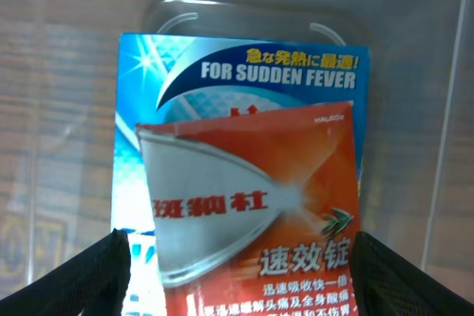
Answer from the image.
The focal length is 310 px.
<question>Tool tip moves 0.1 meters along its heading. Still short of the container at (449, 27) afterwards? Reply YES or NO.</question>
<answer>NO.</answer>
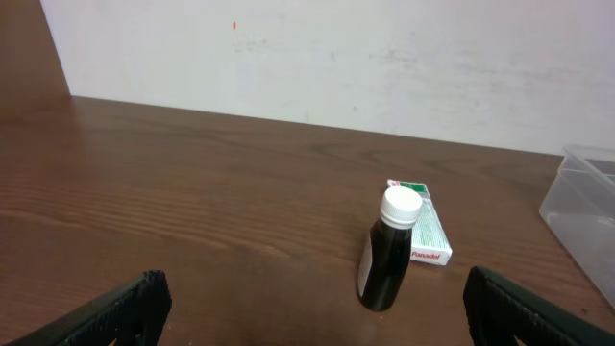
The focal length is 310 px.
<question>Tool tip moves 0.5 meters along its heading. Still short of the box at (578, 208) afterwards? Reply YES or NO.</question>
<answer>NO.</answer>
